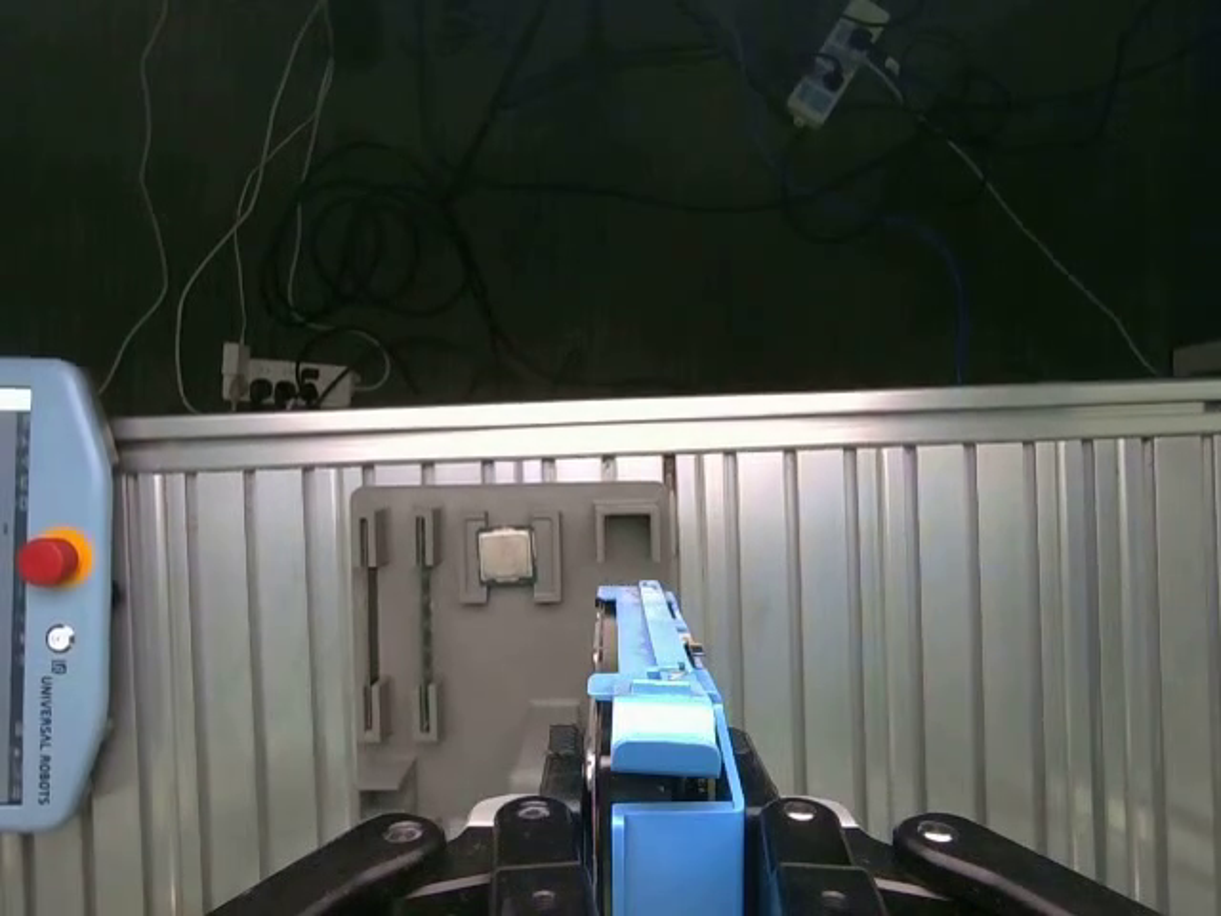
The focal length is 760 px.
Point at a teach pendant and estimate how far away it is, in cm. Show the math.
Pixel: (39, 632)
Opposite edges: (56, 359), (56, 827)
Span in the image = 827 - 359 = 468 px
True span ≈ 28.8 cm
Distance = focal length × true span / span in the image = 760 × 28.8 / 468 = 46.8 cm
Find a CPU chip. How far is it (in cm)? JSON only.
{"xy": [506, 554], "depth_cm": 47.5}
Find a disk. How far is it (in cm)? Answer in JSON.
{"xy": [659, 697], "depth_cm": 14.0}
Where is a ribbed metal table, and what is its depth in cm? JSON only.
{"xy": [954, 611], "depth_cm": 49.7}
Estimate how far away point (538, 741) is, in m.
0.419
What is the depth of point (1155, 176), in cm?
132.6
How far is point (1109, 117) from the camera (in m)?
1.323
